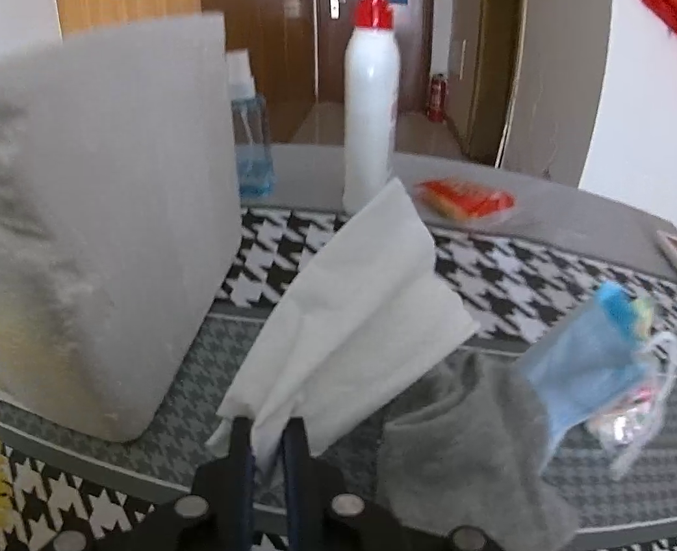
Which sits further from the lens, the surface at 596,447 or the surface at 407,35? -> surface at 407,35
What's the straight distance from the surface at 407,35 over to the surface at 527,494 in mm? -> 3785
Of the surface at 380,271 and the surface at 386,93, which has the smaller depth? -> surface at 380,271
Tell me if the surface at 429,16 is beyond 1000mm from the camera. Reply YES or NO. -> YES.
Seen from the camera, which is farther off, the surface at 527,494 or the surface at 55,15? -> surface at 55,15
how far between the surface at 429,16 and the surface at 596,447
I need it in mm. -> 3761
